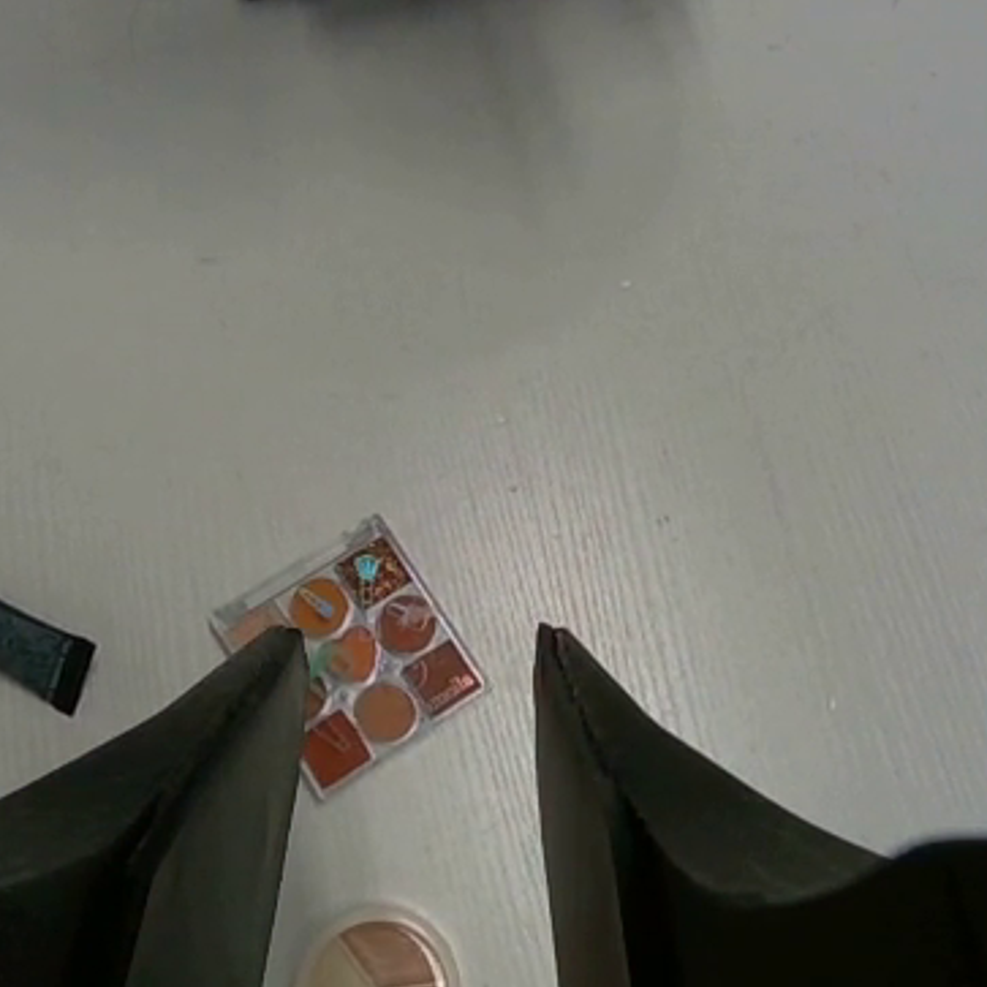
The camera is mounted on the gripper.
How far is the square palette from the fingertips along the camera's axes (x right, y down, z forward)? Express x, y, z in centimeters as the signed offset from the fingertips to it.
(-2.9, 2.5, 19.9)
